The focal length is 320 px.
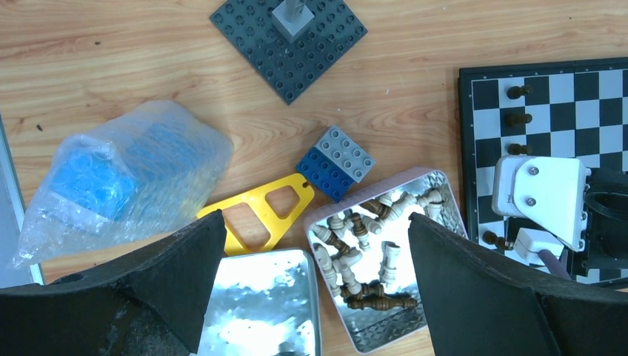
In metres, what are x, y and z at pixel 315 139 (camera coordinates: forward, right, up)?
(0.385, -0.006, 0.050)

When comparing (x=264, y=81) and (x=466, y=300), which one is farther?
(x=264, y=81)

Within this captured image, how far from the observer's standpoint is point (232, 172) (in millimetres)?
375

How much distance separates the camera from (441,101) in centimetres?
40.3

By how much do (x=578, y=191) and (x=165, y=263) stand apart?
0.233 meters

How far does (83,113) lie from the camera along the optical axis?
1.132 ft

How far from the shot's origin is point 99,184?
0.167 metres

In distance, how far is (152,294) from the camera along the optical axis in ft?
0.274

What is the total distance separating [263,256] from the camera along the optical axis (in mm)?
371

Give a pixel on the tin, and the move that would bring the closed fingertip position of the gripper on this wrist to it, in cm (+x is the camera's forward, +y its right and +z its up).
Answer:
(385, 330), offset (24.8, 8.3, -16.8)

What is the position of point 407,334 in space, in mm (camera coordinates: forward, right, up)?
(373, 103, -179)

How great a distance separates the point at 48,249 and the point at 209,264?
0.092 metres

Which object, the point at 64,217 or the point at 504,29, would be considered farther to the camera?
the point at 504,29

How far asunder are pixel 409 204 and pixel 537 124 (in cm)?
19.4

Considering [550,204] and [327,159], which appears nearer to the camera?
[550,204]

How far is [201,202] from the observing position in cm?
33.4

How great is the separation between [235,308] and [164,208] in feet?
0.652

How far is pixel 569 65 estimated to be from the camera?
40.1 cm
